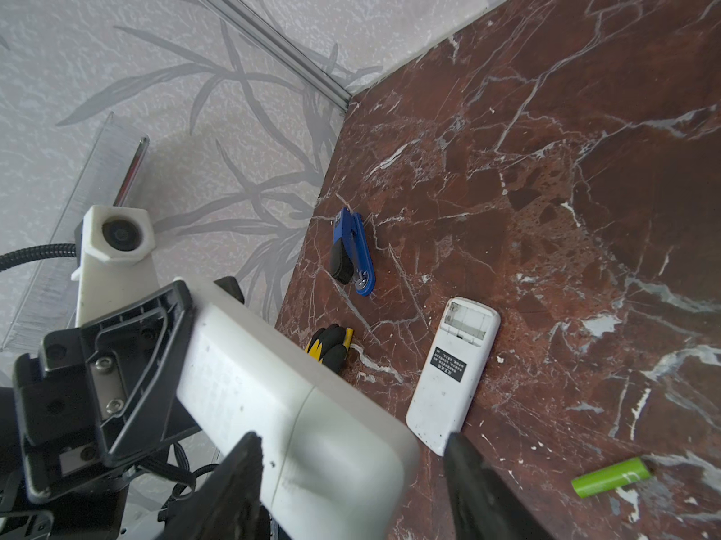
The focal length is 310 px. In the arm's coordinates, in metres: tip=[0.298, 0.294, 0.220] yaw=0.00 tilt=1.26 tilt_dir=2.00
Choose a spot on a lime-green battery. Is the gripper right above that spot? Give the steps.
Lime-green battery: pixel (610, 477)
Going straight down, the gripper lands at: (345, 446)
Offset right in the image ≈ 0.011 m
Offset up in the image ≈ -0.007 m
Image right, in the arm's axes = (cos(yaw), sin(yaw)) = (cos(0.00), sin(0.00)) = (1.000, 0.000)
Image up, in the arm's axes = (-sin(yaw), cos(yaw)) = (0.000, 1.000)
Move = offset right × image right + offset up × image up = 0.011 × (1.000, 0.000) + (-0.007) × (0.000, 1.000) = (0.011, -0.007) m
New position = tip + move = (0.298, 0.294) + (0.011, -0.007) = (0.309, 0.287) m
Length of the move = √(0.011² + (-0.007)²) = 0.013 m
Lined up (within 0.02 m)? 0.013 < 0.02, so yes
